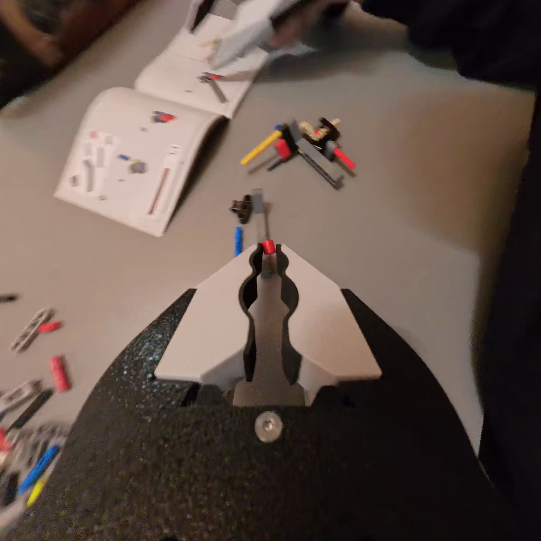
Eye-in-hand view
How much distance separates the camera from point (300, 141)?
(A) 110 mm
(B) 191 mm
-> B
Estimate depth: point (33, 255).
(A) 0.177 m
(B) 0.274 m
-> A
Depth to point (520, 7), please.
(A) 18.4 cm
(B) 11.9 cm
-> A
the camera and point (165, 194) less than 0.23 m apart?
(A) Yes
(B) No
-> A
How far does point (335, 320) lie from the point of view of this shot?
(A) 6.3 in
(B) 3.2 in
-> B
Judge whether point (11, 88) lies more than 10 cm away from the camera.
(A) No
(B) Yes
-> B
